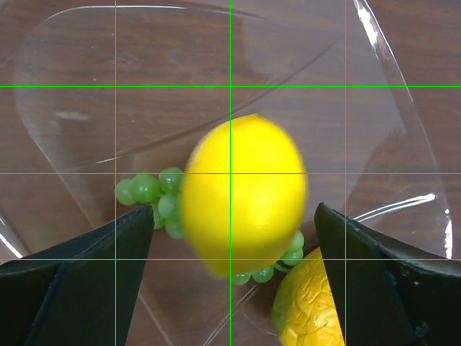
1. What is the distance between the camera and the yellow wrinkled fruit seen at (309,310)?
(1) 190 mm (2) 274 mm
(1) 190 mm
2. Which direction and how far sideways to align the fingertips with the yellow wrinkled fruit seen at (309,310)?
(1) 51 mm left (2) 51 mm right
(2) 51 mm right
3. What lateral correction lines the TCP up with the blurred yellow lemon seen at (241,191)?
4 mm right
